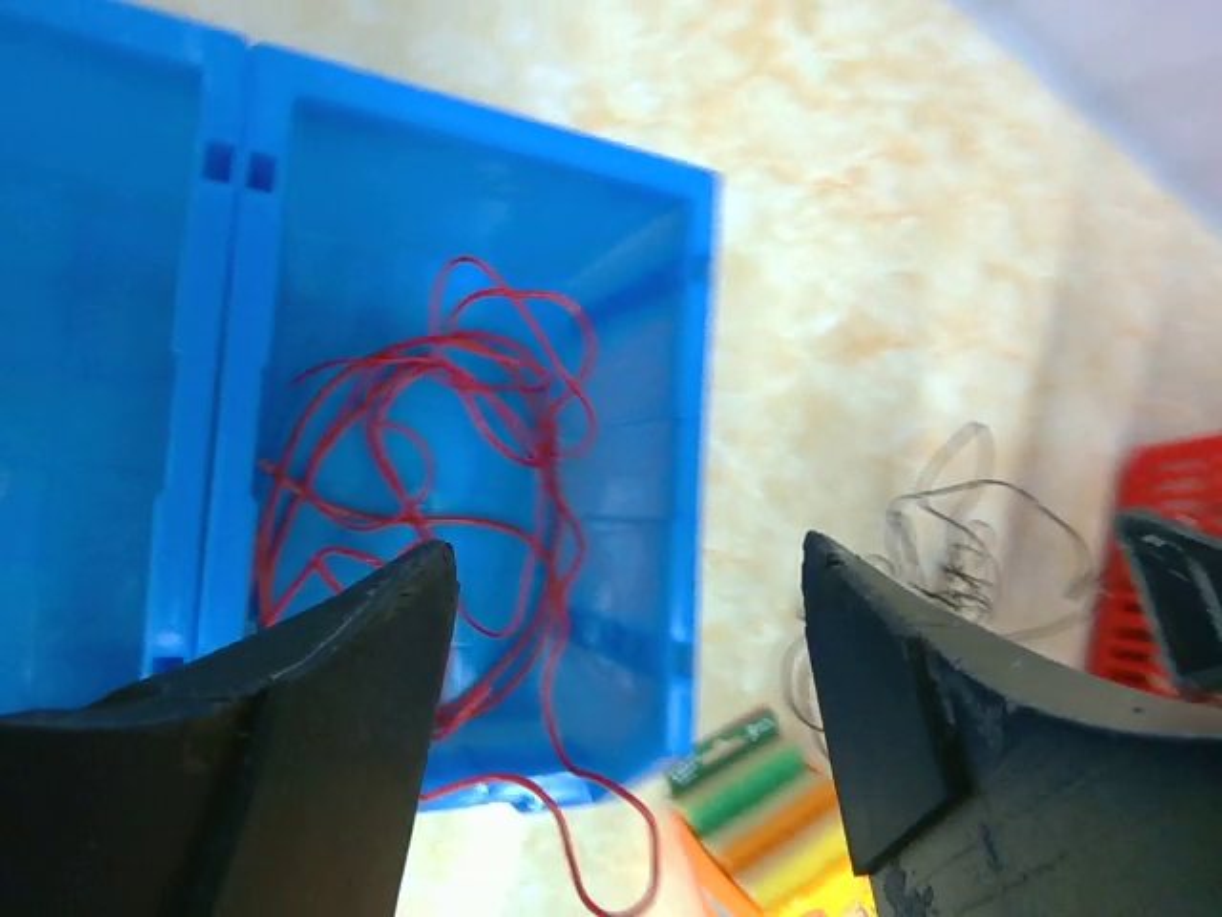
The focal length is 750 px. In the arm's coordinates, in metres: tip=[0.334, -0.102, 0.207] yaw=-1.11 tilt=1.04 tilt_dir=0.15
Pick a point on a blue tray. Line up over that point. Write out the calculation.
Blue tray: pixel (115, 381)
Going straight down, the gripper lands at: (423, 542)
Error right in the picture ~ -0.116 m
Error up in the picture ~ 0.060 m
Picture right, in the arm's axes = (cos(yaw), sin(yaw)) = (cos(-1.11), sin(-1.11)) = (0.445, -0.896)
Picture up, in the arm's axes = (-sin(yaw), cos(yaw)) = (0.896, 0.445)
Move = error right * picture right + error up * picture up = -0.116 * (0.445, -0.896) + 0.060 * (0.896, 0.445) = (0.002, 0.131) m
New position = tip + move = (0.334, -0.102) + (0.002, 0.131) = (0.336, 0.029) m
Length of the move = sqrt(0.002**2 + 0.131**2) = 0.131 m
Lined up already (within 0.02 m)? 0.131 >= 0.02, so no
